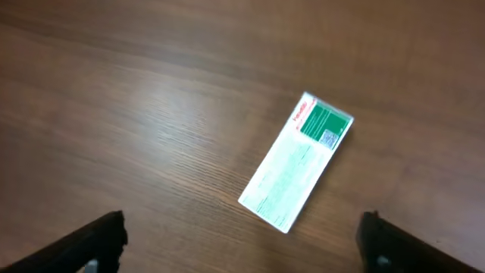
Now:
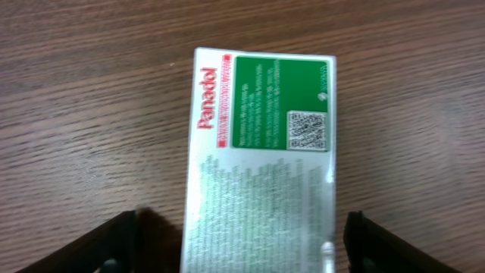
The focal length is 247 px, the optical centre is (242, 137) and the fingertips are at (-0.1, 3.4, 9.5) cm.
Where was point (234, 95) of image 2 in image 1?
[309, 114]
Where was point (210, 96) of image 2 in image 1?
[301, 110]
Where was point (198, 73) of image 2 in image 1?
[301, 101]
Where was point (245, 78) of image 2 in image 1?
[316, 111]
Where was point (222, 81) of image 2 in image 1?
[307, 108]
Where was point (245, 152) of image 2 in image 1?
[303, 134]
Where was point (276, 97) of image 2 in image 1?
[324, 122]
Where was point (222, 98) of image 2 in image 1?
[305, 113]
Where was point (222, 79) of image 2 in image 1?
[308, 107]
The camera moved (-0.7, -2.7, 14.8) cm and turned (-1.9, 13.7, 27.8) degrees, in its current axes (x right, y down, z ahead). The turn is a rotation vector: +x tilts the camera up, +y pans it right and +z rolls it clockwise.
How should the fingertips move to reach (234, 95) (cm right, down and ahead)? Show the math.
Same point in image 1: (309, 114)
Lens distortion: small
Corrected for the turn = (309, 114) rotated by (1.9, -13.7, -27.8) degrees = (231, 93)
Parallax in x = 231 − 234 = -3 px, too small to triangulate
Depth ≈ 8.6 cm
Right of the camera = (x − centre x) × depth ÷ focal length = (234 − 242) × 8.6 ÷ 247 = -0.3 cm
Down from the camera = (y − centre y) × depth ÷ focal length = (95 − 137) × 8.6 ÷ 247 = -1.5 cm
From the fingertips = (right, down, depth) − fingertips = (-0.3, -1.5, 8.6) − (-0.1, 3.4, 9.5) = (-0.2, -4.9, -0.9) cm
Would closing now pinch that exact spot? no
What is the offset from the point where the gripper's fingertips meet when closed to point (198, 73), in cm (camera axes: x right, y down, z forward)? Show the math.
Same point in image 1: (301, 101)
Lens distortion: small
Corrected for the turn = (301, 101) rotated by (1.9, -13.7, -27.8) degrees = (218, 84)
Parallax in x = 218 − 198 = 20 px
Pixels from centre = 218 − 242 = -24 px
Depth = (focal length × move right − pixels from centre × move ahead) ÷ parallax = (247 × (-0.7) − (-24) × 14.8) ÷ 20 = (-172.9 − (-355.2)) ÷ 20 = 182.3 ÷ 20 = 9.1 cm
Right of the camera = (x − centre x) × depth ÷ focal length = (198 − 242) × 9.1 ÷ 247 = -1.6 cm
Down from the camera = (y − centre y) × depth ÷ focal length = (73 − 137) × 9.1 ÷ 247 = -2.4 cm
From the fingertips = (right, down, depth) − fingertips = (-1.6, -2.4, 9.1) − (-0.1, 3.4, 9.5) = (-1.5, -5.8, -0.4) cm
Would closing now pinch that exact spot? no
